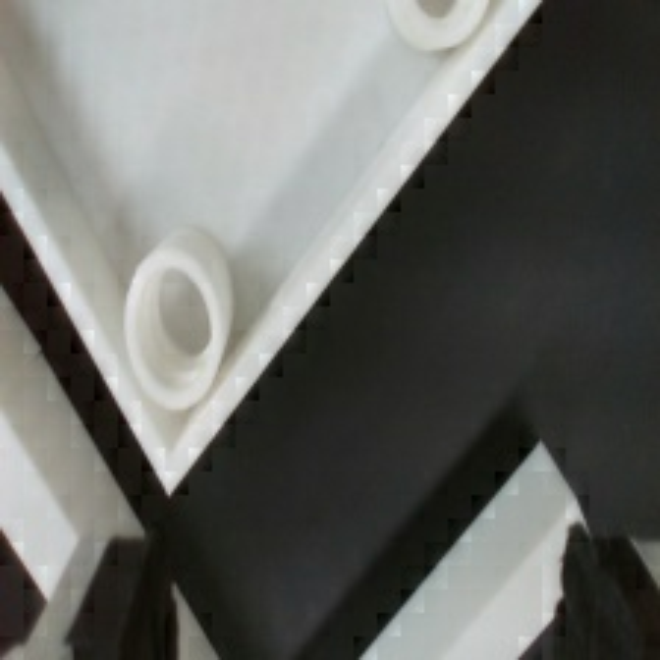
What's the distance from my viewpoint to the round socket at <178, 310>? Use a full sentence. The range from the camera to the round socket at <178, 310> is 0.188 m.
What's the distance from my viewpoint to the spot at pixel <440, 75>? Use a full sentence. The range from the camera to the spot at pixel <440, 75> is 0.163 m.
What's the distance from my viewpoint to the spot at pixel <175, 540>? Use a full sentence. The range from the camera to the spot at pixel <175, 540> is 0.204 m.
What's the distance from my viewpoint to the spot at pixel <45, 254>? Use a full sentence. The range from the camera to the spot at pixel <45, 254> is 0.158 m.
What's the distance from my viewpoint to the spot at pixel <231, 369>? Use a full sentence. The range from the camera to the spot at pixel <231, 369> is 0.170 m.
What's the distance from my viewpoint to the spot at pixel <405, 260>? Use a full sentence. The range from the camera to the spot at pixel <405, 260> is 0.190 m.
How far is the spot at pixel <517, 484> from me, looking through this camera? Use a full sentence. Judging by eye, the spot at pixel <517, 484> is 0.199 m from the camera.
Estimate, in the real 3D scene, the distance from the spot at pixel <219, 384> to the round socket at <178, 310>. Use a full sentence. The estimated distance from the round socket at <178, 310> to the spot at pixel <219, 384> is 0.031 m.
